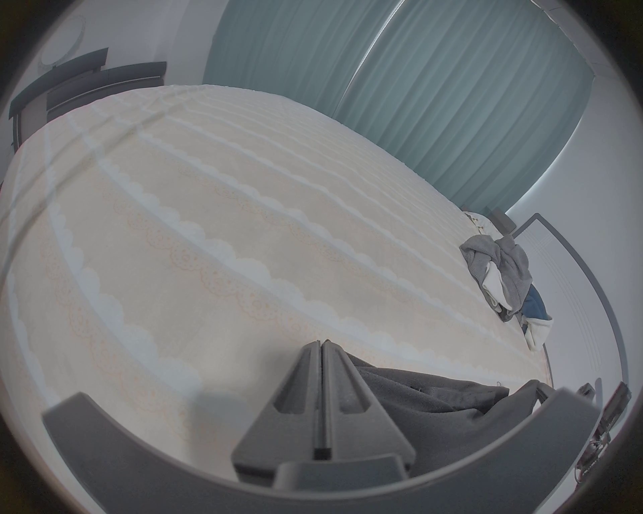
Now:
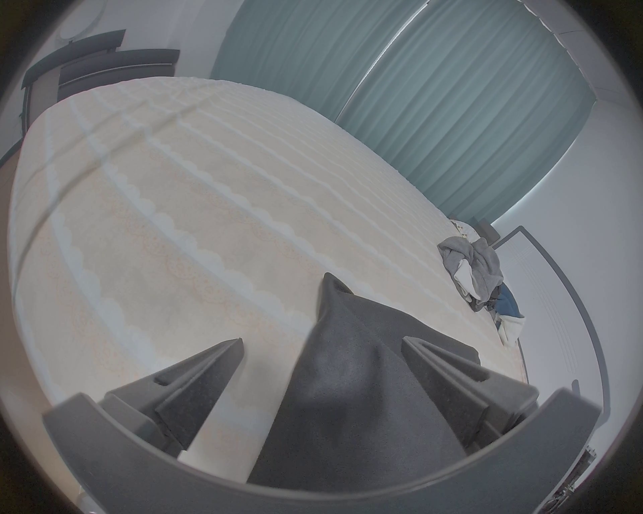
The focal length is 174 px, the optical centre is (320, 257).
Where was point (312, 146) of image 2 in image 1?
[306, 142]
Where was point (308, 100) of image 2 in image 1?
[302, 98]
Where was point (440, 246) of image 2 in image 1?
[463, 248]
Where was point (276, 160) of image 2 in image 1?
[254, 164]
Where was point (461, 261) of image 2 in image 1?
[488, 265]
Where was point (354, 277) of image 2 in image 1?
[366, 330]
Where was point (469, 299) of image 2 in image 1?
[499, 309]
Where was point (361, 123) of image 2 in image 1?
[361, 116]
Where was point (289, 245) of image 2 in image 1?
[262, 298]
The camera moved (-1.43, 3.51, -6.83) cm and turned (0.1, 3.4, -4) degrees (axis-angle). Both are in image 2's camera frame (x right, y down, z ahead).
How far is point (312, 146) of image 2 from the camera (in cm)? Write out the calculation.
Match in image 1: (306, 142)
Lens distortion: too large to triangulate
Depth by eye ~ 40.2 cm
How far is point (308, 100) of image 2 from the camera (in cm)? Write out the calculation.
Match in image 1: (302, 98)
Lens distortion: too large to triangulate
Depth by eye ~ 119.2 cm
